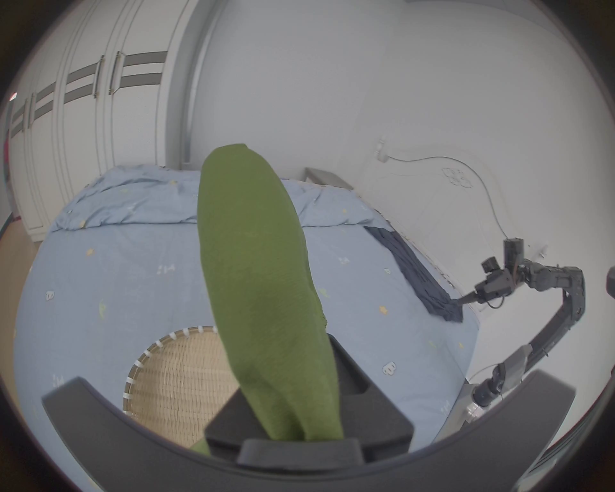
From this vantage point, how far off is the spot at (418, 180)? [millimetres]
1016
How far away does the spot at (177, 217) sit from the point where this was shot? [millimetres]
490
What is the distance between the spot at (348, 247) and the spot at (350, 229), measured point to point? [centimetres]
18.2
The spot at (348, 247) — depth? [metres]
0.745
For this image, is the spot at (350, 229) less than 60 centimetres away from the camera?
no
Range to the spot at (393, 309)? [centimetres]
54.0
